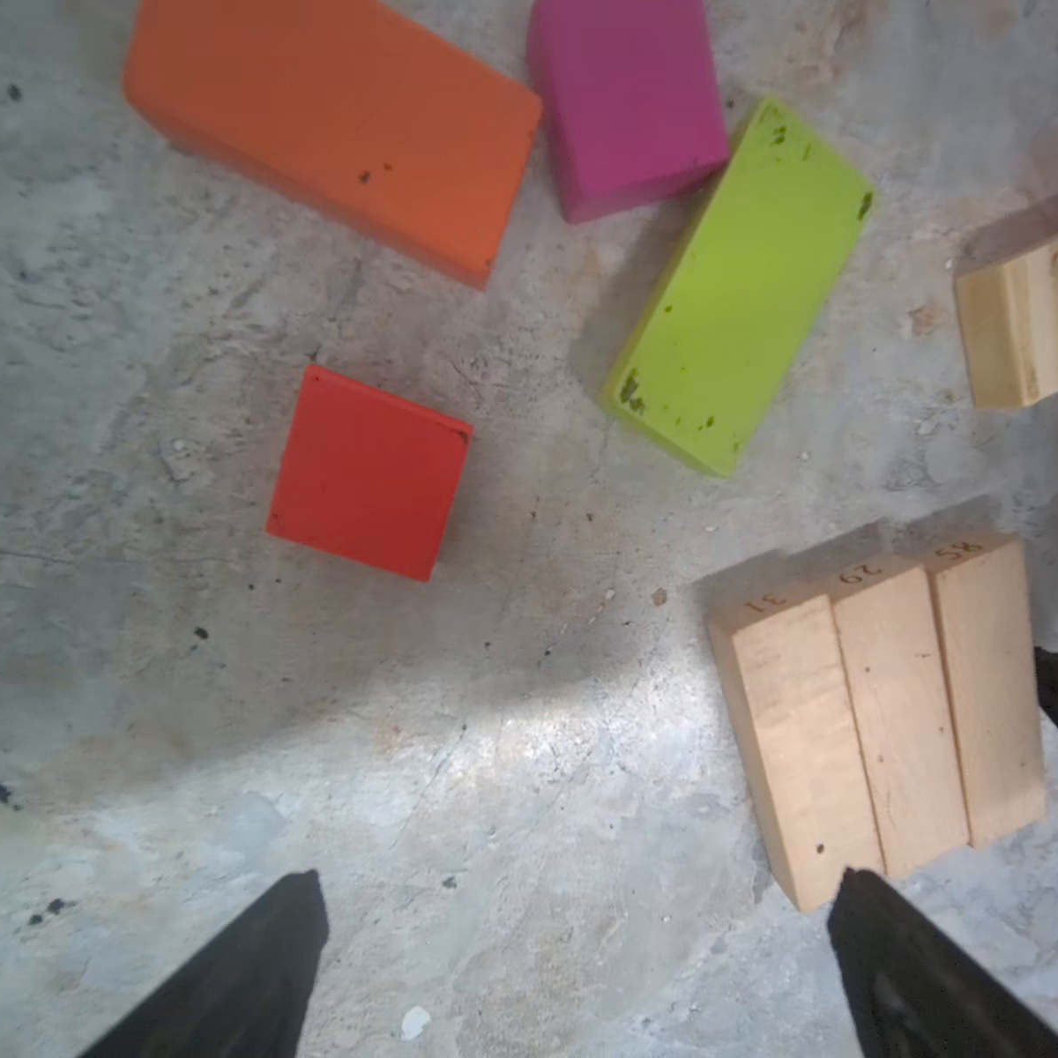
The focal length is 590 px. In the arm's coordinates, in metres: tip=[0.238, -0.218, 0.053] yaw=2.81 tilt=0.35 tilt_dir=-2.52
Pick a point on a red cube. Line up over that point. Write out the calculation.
Red cube: pixel (371, 465)
Spot straight below the gripper: (529, 754)
Offset right in the image ≈ -0.029 m
Offset up in the image ≈ 0.064 m
Image right, in the arm's axes = (cos(yaw), sin(yaw)) = (cos(2.81), sin(2.81)) = (-0.946, 0.326)
Image up, in the arm's axes = (-sin(yaw), cos(yaw)) = (-0.326, -0.946)
Move = offset right · image right + offset up · image up = -0.029 · (-0.946, 0.326) + 0.064 · (-0.326, -0.946) = (0.007, -0.070) m
New position = tip + move = (0.238, -0.218) + (0.007, -0.070) = (0.245, -0.288) m
Length of the move = √(0.007² + (-0.070)²) = 0.070 m
Lined up to begin with (within 0.02 m)? 0.070 ≥ 0.02, so no
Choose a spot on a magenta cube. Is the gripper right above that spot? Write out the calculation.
Magenta cube: pixel (618, 56)
Spot straight below the gripper: (529, 754)
Offset right in the image ≈ 0.016 m
Offset up in the image ≈ 0.129 m
Image right, in the arm's axes = (cos(yaw), sin(yaw)) = (cos(2.81), sin(2.81)) = (-0.946, 0.326)
Image up, in the arm's axes = (-sin(yaw), cos(yaw)) = (-0.326, -0.946)
Move = offset right · image right + offset up · image up = 0.016 · (-0.946, 0.326) + 0.129 · (-0.326, -0.946) = (-0.057, -0.117) m
New position = tip + move = (0.238, -0.218) + (-0.057, -0.117) = (0.181, -0.335) m
Length of the move = √((-0.057)² + (-0.117)²) = 0.130 m
Lined up (within 0.02 m)? 0.130 ≥ 0.02, so no
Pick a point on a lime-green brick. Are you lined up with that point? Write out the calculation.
Lime-green brick: pixel (777, 229)
Spot straight below the gripper: (529, 754)
Offset right in the image ≈ 0.048 m
Offset up in the image ≈ 0.105 m
Image right, in the arm's axes = (cos(yaw), sin(yaw)) = (cos(2.81), sin(2.81)) = (-0.946, 0.326)
Image up, in the arm's axes = (-sin(yaw), cos(yaw)) = (-0.326, -0.946)
Move = offset right · image right + offset up · image up = 0.048 · (-0.946, 0.326) + 0.105 · (-0.326, -0.946) = (-0.080, -0.084) m
New position = tip + move = (0.238, -0.218) + (-0.080, -0.084) = (0.158, -0.302) m
Length of the move = √((-0.080)² + (-0.084)²) = 0.116 m
Lined up (within 0.02 m)? 0.116 ≥ 0.02, so no
